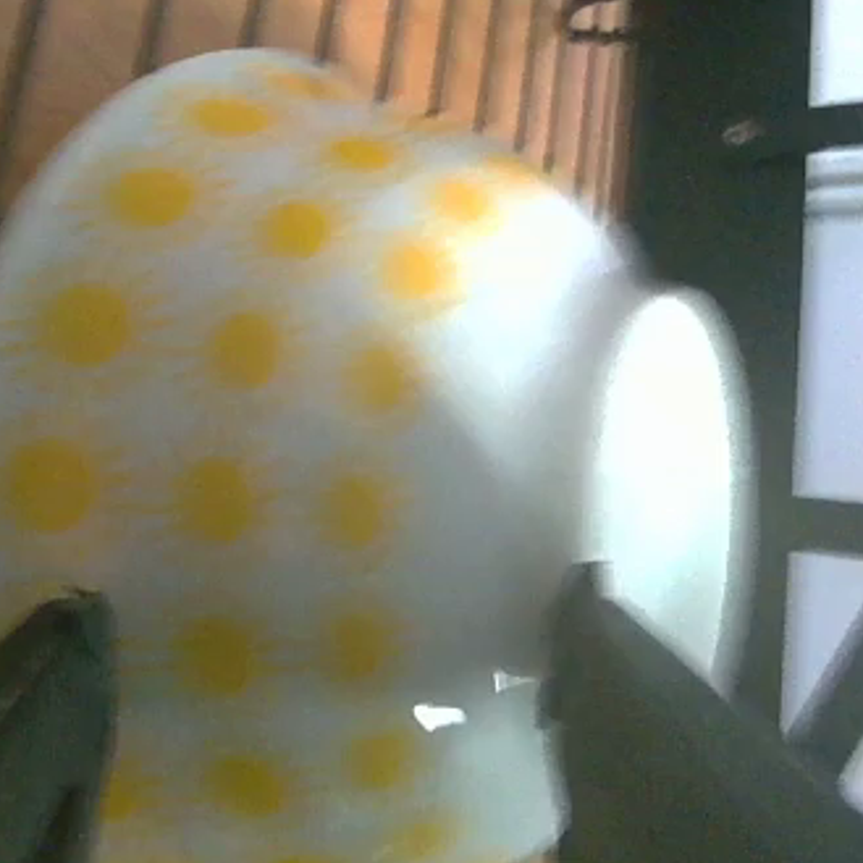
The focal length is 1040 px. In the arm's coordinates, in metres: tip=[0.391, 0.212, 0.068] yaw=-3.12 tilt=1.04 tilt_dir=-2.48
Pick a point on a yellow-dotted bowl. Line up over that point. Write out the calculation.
Yellow-dotted bowl: at (279, 431)
Where the gripper would land: (329, 657)
Offset right in the picture ≈ -0.003 m
Offset up in the picture ≈ 0.021 m
Picture right, in the arm's axes = (cos(yaw), sin(yaw)) = (cos(-3.12), sin(-3.12)) = (-1.000, -0.022)
Picture up, in the arm's axes = (-sin(yaw), cos(yaw)) = (0.022, -1.000)
Move = offset right × picture right + offset up × picture up = -0.003 × (-1.000, -0.022) + 0.021 × (0.022, -1.000) = (0.003, -0.021) m
Target = tip + move = (0.391, 0.212) + (0.003, -0.021) = (0.394, 0.191) m
Distance to move = √(0.003² + (-0.021)²) = 0.021 m
Lined up already (within 0.02 m)? 0.021 ≥ 0.02, so no
